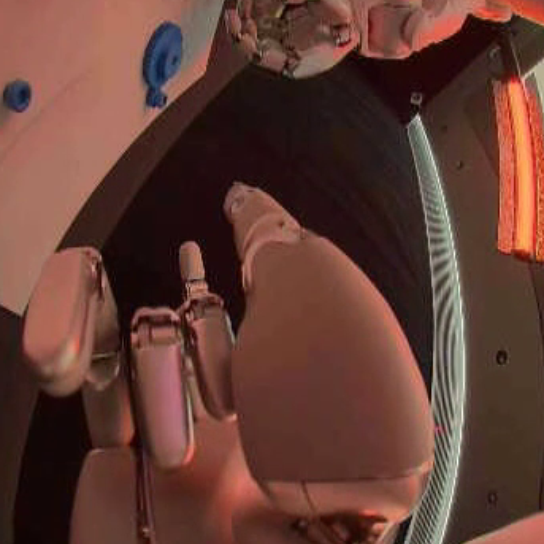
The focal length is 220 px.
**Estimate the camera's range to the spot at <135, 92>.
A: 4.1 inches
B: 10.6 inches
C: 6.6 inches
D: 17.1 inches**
C

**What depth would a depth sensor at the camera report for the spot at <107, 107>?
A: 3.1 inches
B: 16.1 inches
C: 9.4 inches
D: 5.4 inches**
D

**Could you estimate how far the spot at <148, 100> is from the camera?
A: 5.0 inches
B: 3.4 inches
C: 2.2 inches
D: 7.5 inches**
D

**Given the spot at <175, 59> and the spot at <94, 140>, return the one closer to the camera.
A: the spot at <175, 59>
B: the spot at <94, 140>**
B

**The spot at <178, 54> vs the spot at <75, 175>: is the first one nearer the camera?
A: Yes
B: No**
B

